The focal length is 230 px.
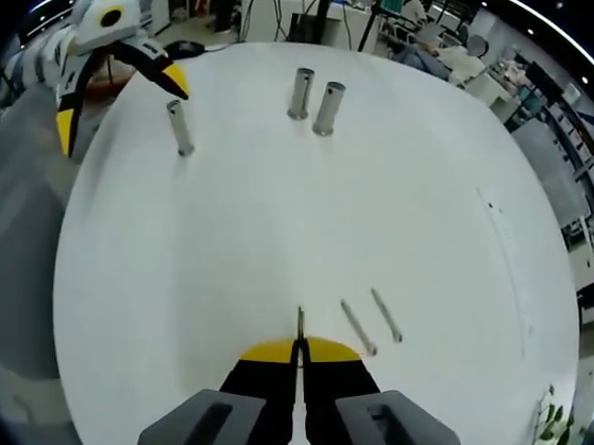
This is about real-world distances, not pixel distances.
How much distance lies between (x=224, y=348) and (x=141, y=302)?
77 millimetres

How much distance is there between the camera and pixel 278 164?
0.717ft

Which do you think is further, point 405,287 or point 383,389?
point 405,287

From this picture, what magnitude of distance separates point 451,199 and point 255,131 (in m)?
0.256

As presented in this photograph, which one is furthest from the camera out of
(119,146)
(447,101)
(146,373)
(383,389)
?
(447,101)

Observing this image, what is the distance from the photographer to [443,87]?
480 millimetres

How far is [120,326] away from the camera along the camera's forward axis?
0.125 metres

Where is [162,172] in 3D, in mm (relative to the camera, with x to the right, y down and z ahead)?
(-136, -53, 196)

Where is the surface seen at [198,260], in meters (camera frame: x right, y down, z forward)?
(-0.077, 0.029, 0.163)

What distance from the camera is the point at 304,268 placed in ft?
0.572

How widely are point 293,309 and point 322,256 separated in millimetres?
49

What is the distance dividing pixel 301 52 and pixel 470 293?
51.3 centimetres

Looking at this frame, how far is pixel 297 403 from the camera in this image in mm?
126

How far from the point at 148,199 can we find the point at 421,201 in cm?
28.6

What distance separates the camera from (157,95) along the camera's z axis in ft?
0.854

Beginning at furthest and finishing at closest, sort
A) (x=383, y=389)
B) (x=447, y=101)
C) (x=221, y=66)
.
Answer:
(x=447, y=101) > (x=221, y=66) > (x=383, y=389)

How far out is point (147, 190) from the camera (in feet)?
0.604

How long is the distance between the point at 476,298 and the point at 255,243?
9.69 inches

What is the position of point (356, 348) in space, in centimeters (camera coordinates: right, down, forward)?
(4.6, 9.6, 15.0)

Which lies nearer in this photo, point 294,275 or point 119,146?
point 294,275

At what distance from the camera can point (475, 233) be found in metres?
0.227

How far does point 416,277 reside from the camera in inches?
7.29

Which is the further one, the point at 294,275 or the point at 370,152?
the point at 370,152
